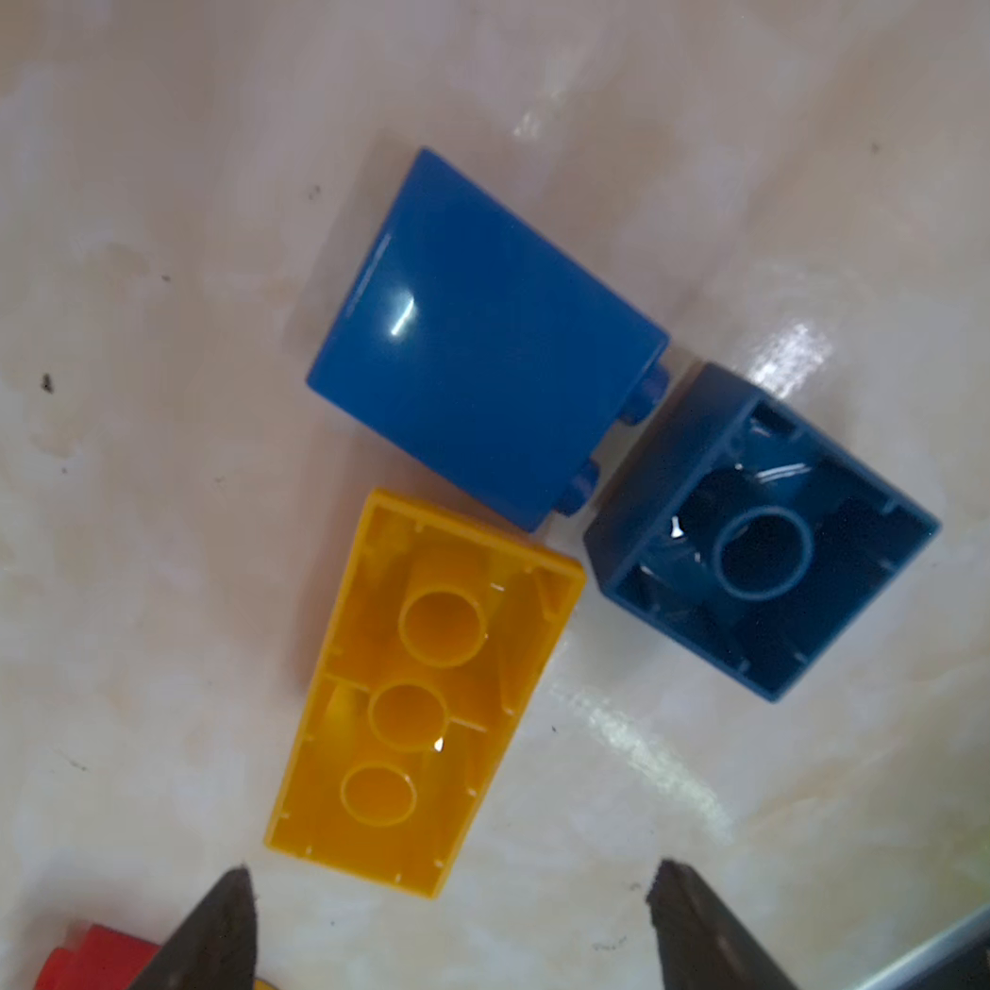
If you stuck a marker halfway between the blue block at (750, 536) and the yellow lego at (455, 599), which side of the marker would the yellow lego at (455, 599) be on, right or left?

left

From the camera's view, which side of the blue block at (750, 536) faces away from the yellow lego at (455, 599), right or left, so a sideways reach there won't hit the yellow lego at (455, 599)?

right

